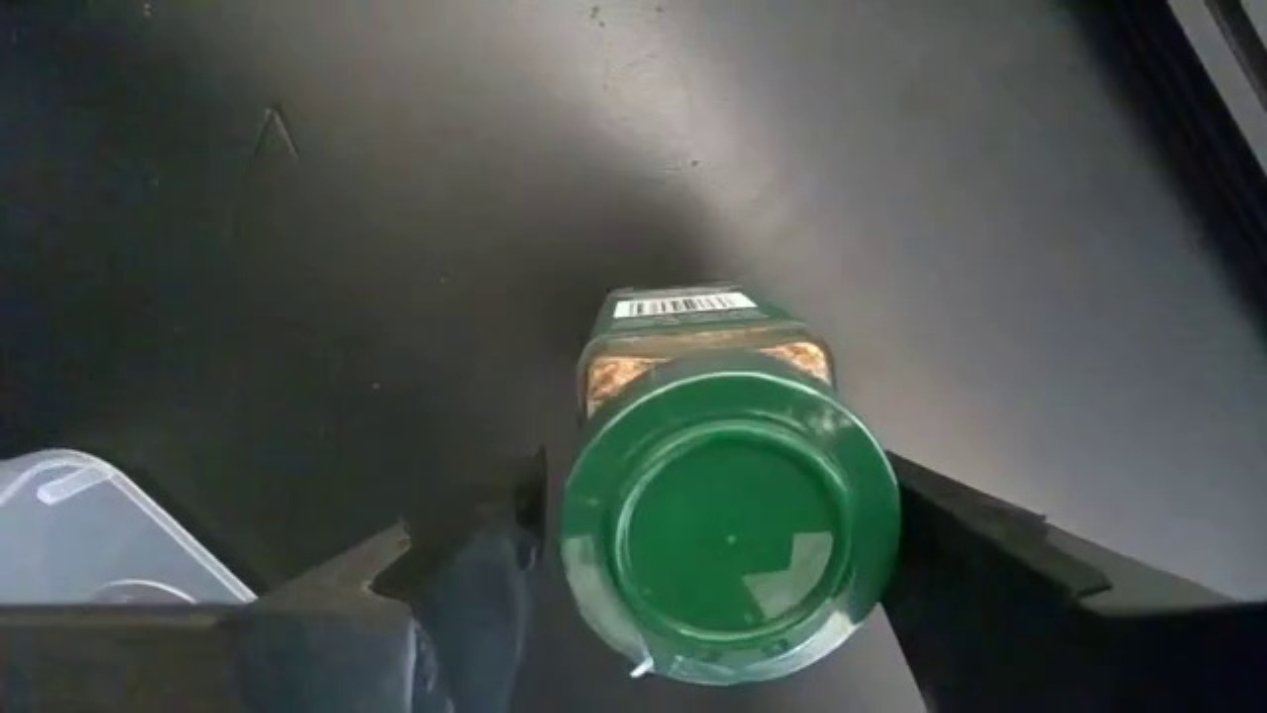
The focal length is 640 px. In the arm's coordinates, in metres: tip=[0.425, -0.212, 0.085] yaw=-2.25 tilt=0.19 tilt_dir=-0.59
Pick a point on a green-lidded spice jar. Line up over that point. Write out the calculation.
Green-lidded spice jar: at (731, 519)
Where the gripper would land: (704, 469)
Gap right in the image ≈ 0.001 m
Gap up in the image ≈ 0.003 m
Image right, in the arm's axes = (cos(yaw), sin(yaw)) = (cos(-2.25), sin(-2.25)) = (-0.628, -0.778)
Image up, in the arm's axes = (-sin(yaw), cos(yaw)) = (0.778, -0.628)
Move = gap right × image right + gap up × image up = 0.001 × (-0.628, -0.778) + 0.003 × (0.778, -0.628) = (0.002, -0.003) m
New position = tip + move = (0.425, -0.212) + (0.002, -0.003) = (0.427, -0.215) m
Distance to move = √(0.002² + (-0.003)²) = 0.004 m
Already lined up (within 0.02 m)? 0.004 < 0.02, so yes
